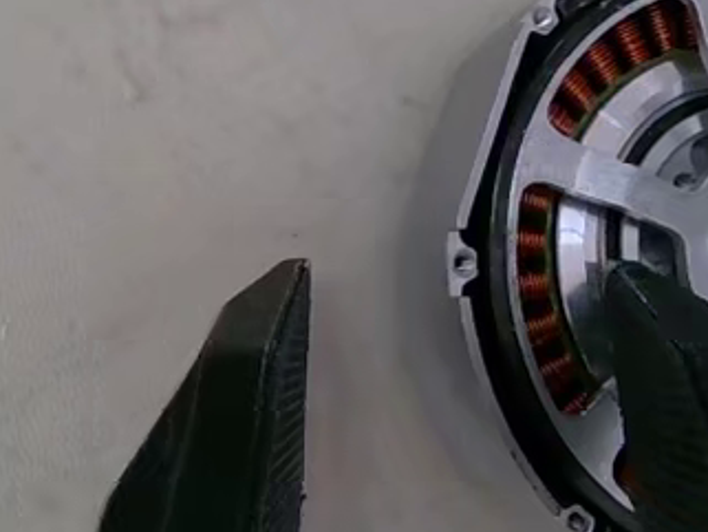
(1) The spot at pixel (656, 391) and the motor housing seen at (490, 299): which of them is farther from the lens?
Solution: the motor housing seen at (490, 299)
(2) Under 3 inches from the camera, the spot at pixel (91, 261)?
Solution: nope
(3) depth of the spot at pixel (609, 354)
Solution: roughly 11.5 centimeters
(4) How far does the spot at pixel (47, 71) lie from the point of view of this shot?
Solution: roughly 11.9 centimeters
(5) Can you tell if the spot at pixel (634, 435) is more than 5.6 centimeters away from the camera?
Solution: yep
